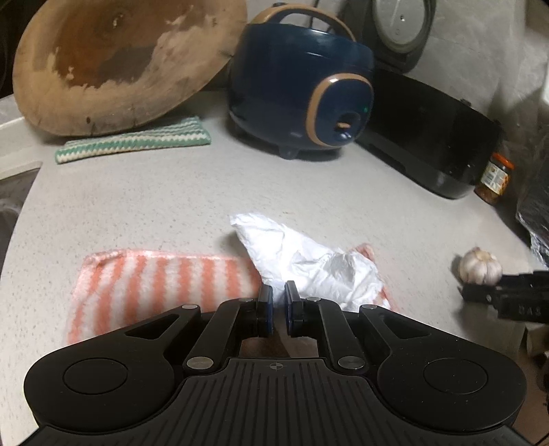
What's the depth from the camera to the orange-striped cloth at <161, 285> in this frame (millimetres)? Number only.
164
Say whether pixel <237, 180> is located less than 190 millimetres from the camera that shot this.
no
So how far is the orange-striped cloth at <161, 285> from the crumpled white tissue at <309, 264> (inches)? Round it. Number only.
4
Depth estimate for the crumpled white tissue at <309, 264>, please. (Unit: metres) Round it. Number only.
0.15
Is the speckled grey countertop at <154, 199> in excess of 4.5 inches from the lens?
yes
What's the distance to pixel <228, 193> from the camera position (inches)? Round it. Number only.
11
